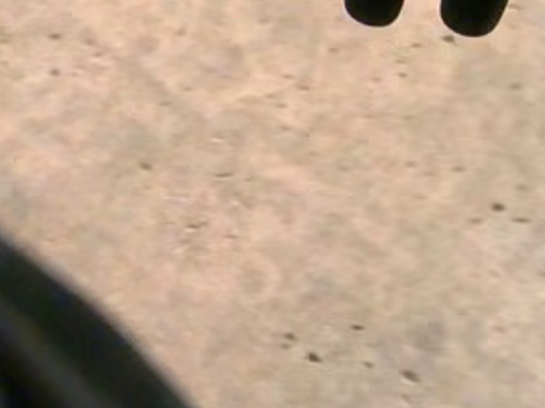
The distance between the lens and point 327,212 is 55.6 cm.
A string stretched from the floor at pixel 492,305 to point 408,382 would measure 8.6 cm.
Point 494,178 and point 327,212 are 12.9 cm apart.
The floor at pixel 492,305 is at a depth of 55.2 cm.
